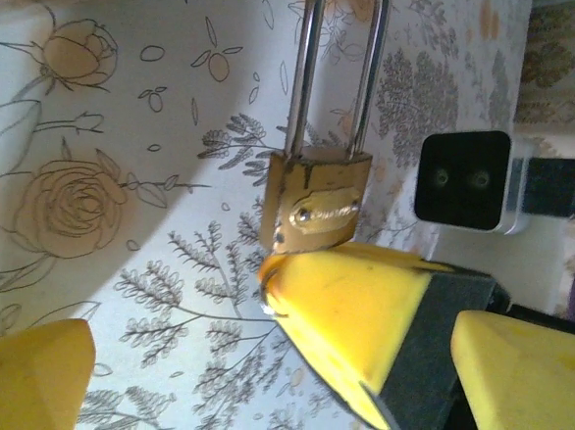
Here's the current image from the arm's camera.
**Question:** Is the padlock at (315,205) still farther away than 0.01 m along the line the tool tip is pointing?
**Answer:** Yes

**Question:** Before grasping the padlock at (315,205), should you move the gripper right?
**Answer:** Yes

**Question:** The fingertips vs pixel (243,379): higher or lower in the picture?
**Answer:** Higher

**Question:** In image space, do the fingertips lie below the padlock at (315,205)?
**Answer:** Yes

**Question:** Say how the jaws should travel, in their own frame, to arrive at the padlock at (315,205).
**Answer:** 0.012 m to the right, 0.025 m up, 0.022 m forward

